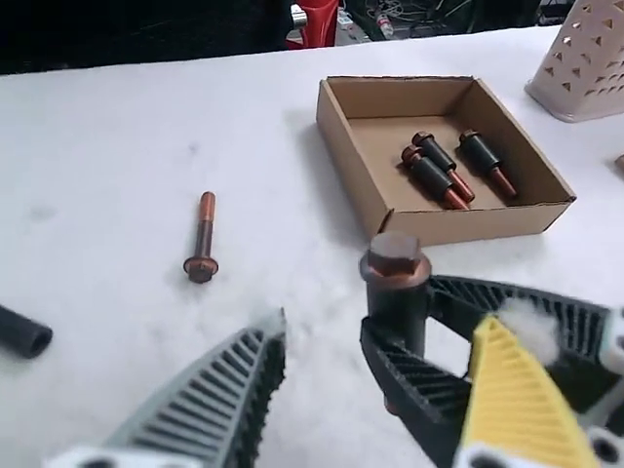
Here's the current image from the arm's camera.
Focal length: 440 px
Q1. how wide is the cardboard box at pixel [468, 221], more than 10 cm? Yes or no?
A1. yes

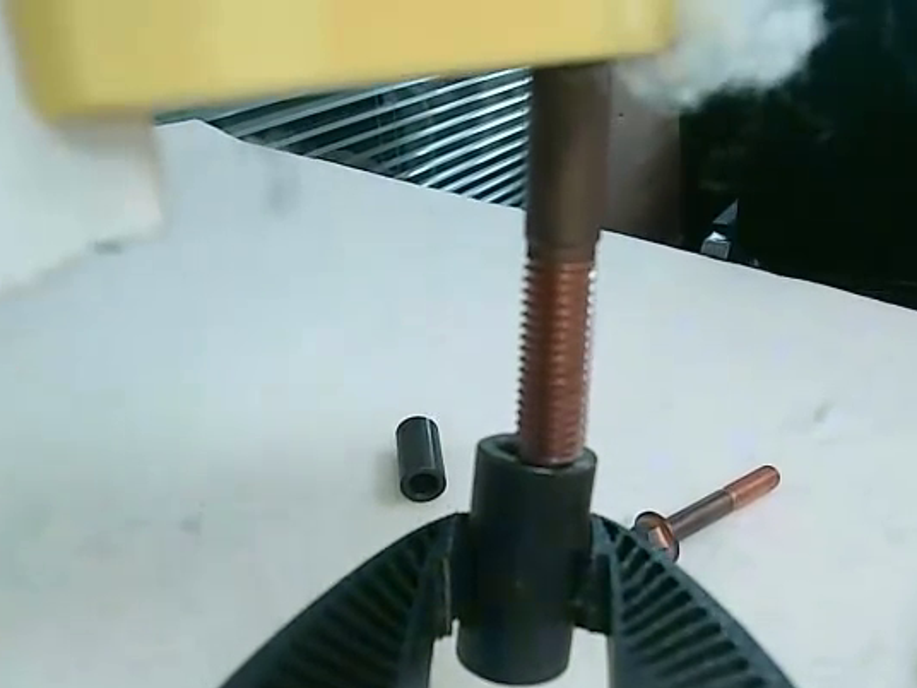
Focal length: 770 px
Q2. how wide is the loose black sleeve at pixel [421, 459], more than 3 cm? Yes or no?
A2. no

